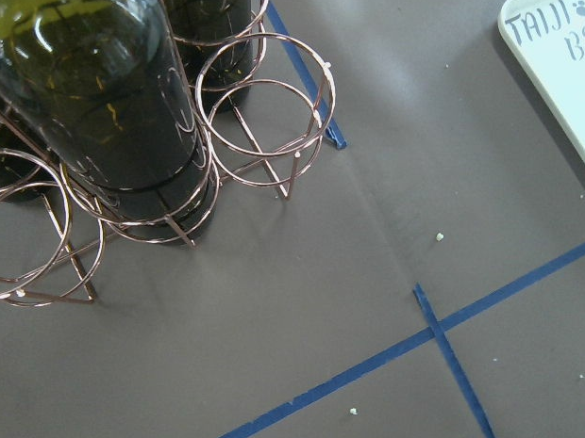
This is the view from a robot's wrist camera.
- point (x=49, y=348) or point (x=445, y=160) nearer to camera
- Point (x=49, y=348).
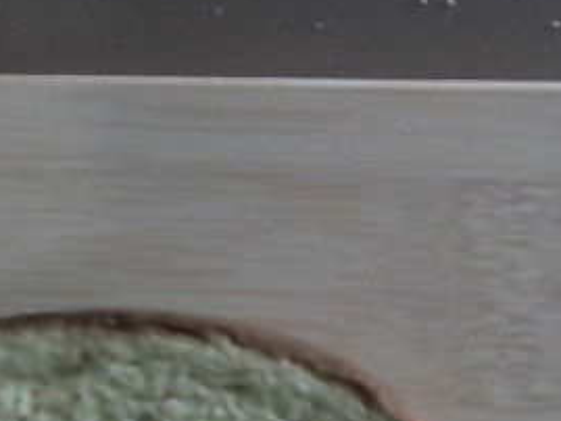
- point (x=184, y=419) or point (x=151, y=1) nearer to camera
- Point (x=184, y=419).
